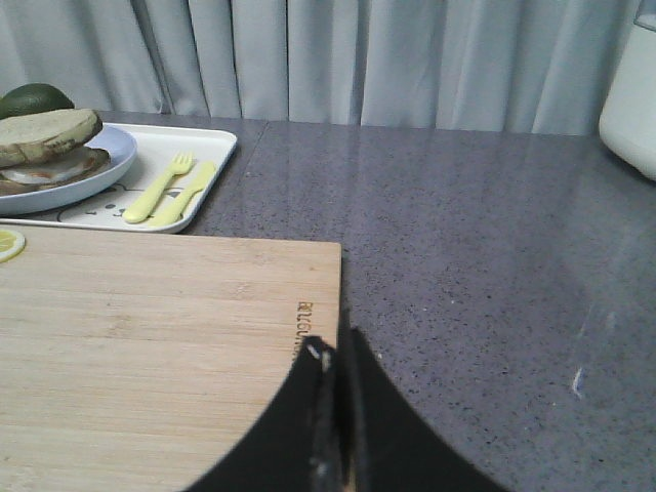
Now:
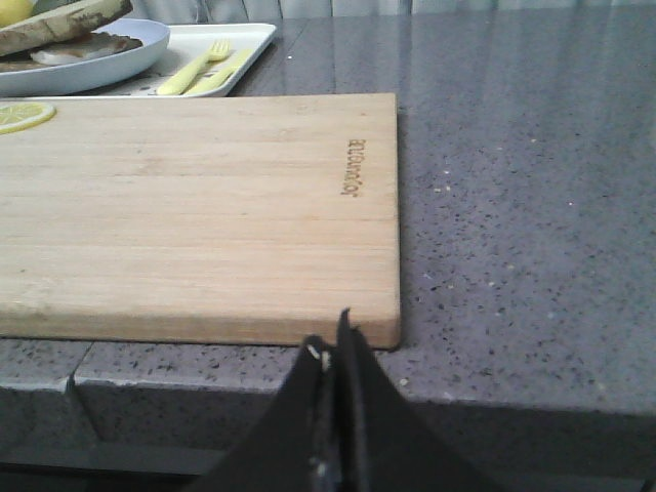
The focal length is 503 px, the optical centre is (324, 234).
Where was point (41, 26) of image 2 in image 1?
[14, 149]
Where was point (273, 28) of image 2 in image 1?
[233, 138]
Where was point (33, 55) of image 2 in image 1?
[3, 172]
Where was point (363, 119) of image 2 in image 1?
[312, 275]
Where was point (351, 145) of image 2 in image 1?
[300, 308]
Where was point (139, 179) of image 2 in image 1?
[110, 343]
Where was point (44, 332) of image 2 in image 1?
out of view
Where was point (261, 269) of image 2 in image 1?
hidden
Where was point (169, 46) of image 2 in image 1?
[133, 149]
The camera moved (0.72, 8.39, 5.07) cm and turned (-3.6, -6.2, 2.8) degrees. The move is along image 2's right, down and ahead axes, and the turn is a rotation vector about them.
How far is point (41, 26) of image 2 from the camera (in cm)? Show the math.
In image 1: (14, 149)
Lens distortion: small
Without the rotation = (14, 149) rotated by (3.6, 6.2, -2.8) degrees = (77, 135)
Parallax in y = 135 - 26 = 109 px
Pixels from centre = 135 - 234 = -99 px
Depth = (focal length · move down - pixels from centre · move ahead) / parallax = (503 · 8.39 - (-99) · 5.07) / 109 = (4220.17 - (-501.93)) / 109 = 4722.1 / 109 = 43.3 cm
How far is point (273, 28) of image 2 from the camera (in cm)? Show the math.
In image 1: (233, 138)
Lens distortion: small
Without the rotation = (233, 138) rotated by (3.6, 6.2, -2.8) degrees = (282, 110)
Parallax in y = 110 - 28 = 82 px
Pixels from centre = 110 - 234 = -124 px
Depth = (focal length · move down - pixels from centre · move ahead) / parallax = (503 · 8.39 - (-124) · 5.07) / 82 = (4220.17 - (-628.68)) / 82 = 4848.85 / 82 = 59.1 cm
